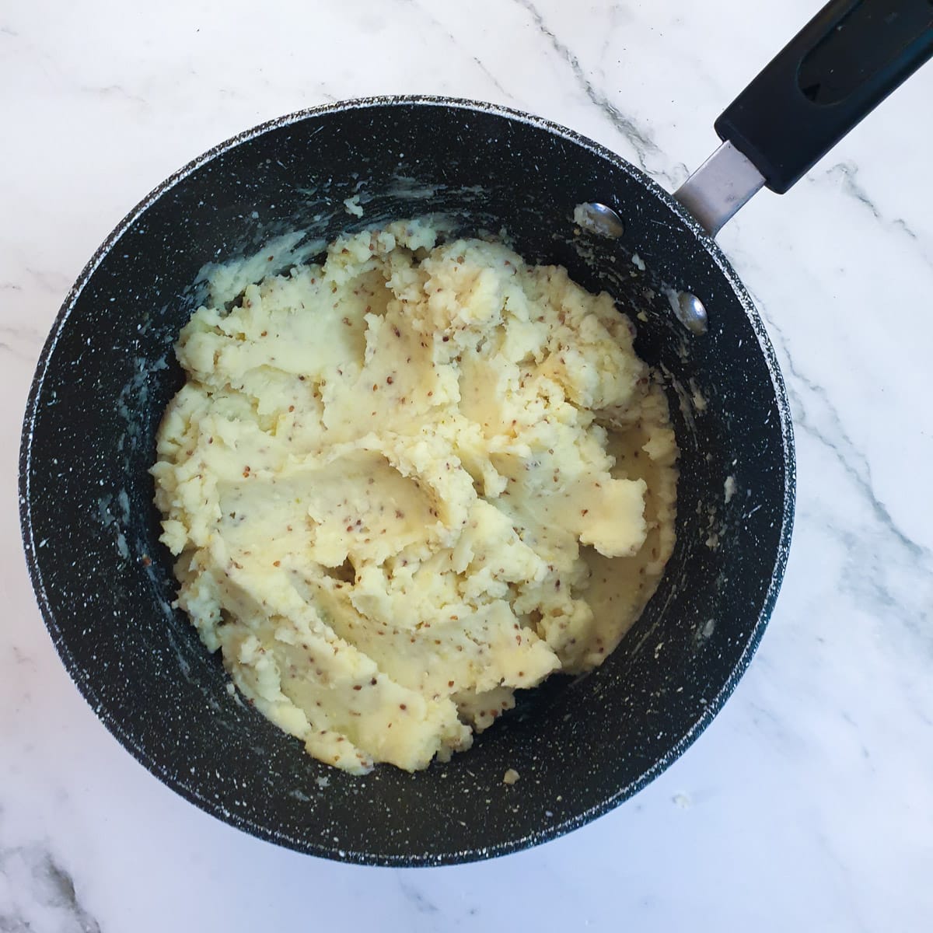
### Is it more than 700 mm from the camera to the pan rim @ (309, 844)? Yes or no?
no

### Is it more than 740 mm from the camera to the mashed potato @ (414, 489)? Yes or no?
no

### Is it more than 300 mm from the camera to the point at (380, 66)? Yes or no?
yes

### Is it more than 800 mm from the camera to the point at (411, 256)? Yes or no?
no

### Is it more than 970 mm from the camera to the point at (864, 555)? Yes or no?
no

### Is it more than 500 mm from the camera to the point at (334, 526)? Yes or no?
no

